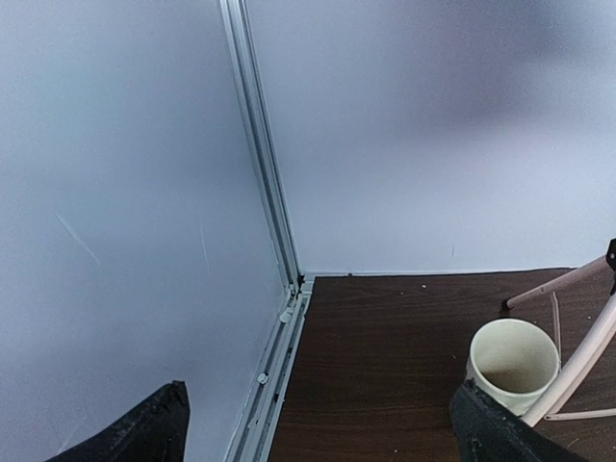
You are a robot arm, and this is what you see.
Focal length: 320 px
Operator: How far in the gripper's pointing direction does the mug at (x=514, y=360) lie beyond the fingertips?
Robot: I'd say 5.9in.
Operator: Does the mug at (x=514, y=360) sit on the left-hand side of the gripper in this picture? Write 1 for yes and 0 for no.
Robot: 0
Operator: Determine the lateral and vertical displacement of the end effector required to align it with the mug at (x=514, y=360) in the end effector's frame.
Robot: Move the gripper 8.3in to the right and 6.1in down.
